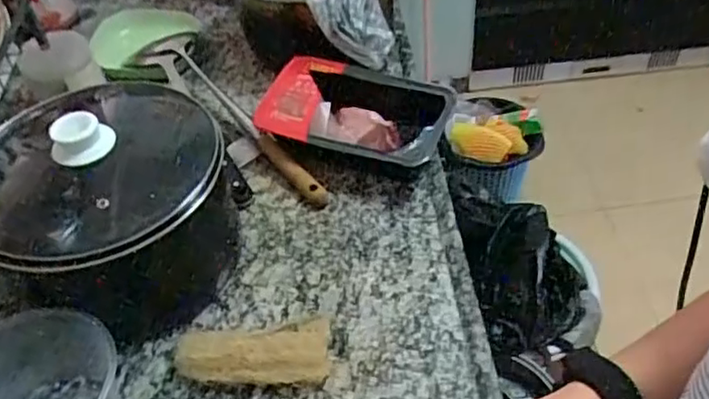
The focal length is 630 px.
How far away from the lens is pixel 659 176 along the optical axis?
60.45 inches

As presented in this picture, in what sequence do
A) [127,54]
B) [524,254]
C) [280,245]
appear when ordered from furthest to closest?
[524,254], [127,54], [280,245]

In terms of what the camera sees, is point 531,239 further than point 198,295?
Yes

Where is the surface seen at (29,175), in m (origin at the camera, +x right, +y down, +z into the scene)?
(-0.319, -0.023, 0.657)

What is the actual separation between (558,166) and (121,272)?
1.051 meters

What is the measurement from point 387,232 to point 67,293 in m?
0.313

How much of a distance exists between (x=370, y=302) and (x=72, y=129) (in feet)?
1.011

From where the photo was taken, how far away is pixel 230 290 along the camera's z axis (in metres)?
0.654

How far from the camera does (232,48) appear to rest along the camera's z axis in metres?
0.888

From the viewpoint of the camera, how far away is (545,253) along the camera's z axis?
1.227m

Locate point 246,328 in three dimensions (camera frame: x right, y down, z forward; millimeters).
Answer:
(-104, 126, 622)

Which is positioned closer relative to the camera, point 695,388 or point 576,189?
point 695,388

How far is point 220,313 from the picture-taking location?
0.636 m

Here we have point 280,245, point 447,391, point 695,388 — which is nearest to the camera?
point 695,388

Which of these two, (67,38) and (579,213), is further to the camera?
(579,213)

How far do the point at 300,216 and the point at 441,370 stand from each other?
23.5cm

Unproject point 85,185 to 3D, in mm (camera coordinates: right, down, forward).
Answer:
(-267, -13, 658)

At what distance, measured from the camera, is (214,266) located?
0.667 meters

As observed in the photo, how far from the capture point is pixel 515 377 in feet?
3.950

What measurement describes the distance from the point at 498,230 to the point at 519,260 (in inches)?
3.02

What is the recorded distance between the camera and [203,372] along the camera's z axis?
577 millimetres

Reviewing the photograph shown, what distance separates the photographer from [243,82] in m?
0.849

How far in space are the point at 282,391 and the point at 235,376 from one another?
0.144 feet
